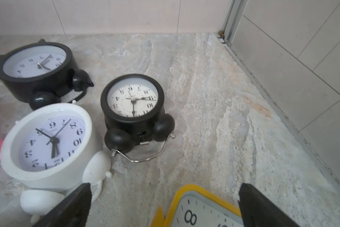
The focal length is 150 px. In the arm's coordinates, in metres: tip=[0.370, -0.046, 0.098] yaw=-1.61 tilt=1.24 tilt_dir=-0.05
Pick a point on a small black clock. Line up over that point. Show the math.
Small black clock: at (133, 100)
Spot straight below the gripper: (162, 214)
Offset right in the image: about -0.042 m
Offset up in the image: about 0.110 m
Image right, in the arm's axes = (cos(yaw), sin(yaw)) = (cos(-1.61), sin(-1.61)) = (-0.039, -0.999)
Image up, in the arm's axes = (-sin(yaw), cos(yaw)) = (0.999, -0.039)
Move = offset right * image right + offset up * image up = -0.042 * (-0.039, -0.999) + 0.110 * (0.999, -0.039) = (0.112, 0.038) m
Target = tip + move = (0.370, -0.046) + (0.112, 0.038) = (0.482, -0.008) m
Length of the move = sqrt(0.112^2 + 0.038^2) = 0.118 m
Lined up already (within 0.02 m)? 0.118 >= 0.02, so no
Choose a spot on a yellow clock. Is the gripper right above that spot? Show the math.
Yellow clock: at (204, 211)
Spot straight below the gripper: (162, 214)
Offset right in the image: about 0.043 m
Offset up in the image: about 0.004 m
Image right, in the arm's axes = (cos(yaw), sin(yaw)) = (cos(-1.61), sin(-1.61)) = (-0.039, -0.999)
Image up, in the arm's axes = (-sin(yaw), cos(yaw)) = (0.999, -0.039)
Move = offset right * image right + offset up * image up = 0.043 * (-0.039, -0.999) + 0.004 * (0.999, -0.039) = (0.002, -0.043) m
Target = tip + move = (0.370, -0.046) + (0.002, -0.043) = (0.372, -0.089) m
Length of the move = sqrt(0.002^2 + (-0.043)^2) = 0.043 m
Lined up (within 0.02 m)? 0.043 >= 0.02, so no
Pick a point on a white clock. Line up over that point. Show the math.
White clock: at (48, 143)
Spot straight below the gripper: (162, 214)
Offset right in the image: about -0.125 m
Offset up in the image: about 0.053 m
Image right, in the arm's axes = (cos(yaw), sin(yaw)) = (cos(-1.61), sin(-1.61)) = (-0.039, -0.999)
Image up, in the arm's axes = (-sin(yaw), cos(yaw)) = (0.999, -0.039)
Move = offset right * image right + offset up * image up = -0.125 * (-0.039, -0.999) + 0.053 * (0.999, -0.039) = (0.058, 0.123) m
Target = tip + move = (0.370, -0.046) + (0.058, 0.123) = (0.428, 0.077) m
Length of the move = sqrt(0.058^2 + 0.123^2) = 0.136 m
Lined up already (within 0.02 m)? 0.136 >= 0.02, so no
